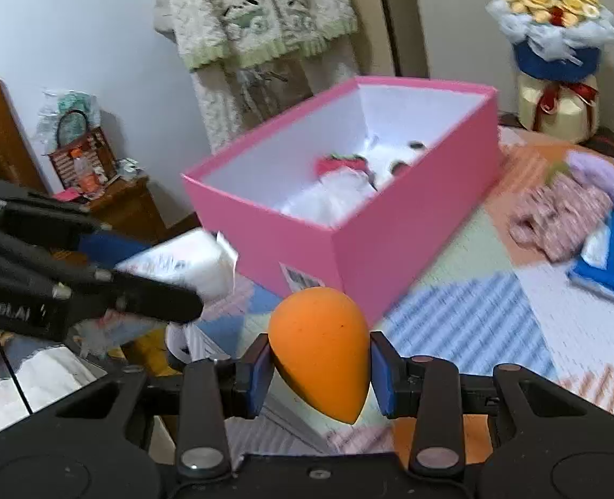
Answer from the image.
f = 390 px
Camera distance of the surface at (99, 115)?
Maybe 1358 mm.

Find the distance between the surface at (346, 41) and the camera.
1213 mm from the camera.

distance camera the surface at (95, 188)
That's 1153 mm.

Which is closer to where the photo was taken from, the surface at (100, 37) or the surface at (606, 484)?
It's the surface at (606, 484).

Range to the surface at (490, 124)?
Close to 377 mm.

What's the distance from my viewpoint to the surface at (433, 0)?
Its depth is about 886 mm.

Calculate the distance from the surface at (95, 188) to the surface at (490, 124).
Close to 1173 mm.

